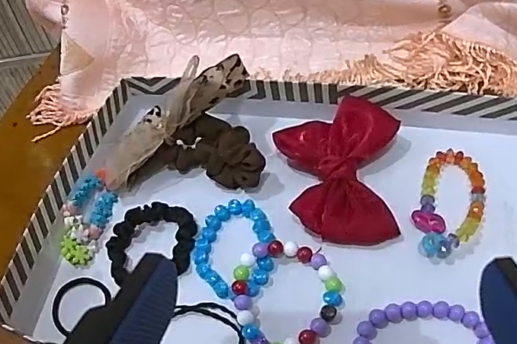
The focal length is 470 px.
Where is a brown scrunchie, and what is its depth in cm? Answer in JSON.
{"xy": [207, 143], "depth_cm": 31.2}
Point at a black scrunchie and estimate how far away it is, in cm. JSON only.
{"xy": [156, 212], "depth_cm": 29.6}
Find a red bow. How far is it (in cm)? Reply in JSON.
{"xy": [338, 208], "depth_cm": 28.4}
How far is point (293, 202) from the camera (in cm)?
28.2
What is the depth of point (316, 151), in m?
0.313
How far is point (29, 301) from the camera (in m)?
0.250
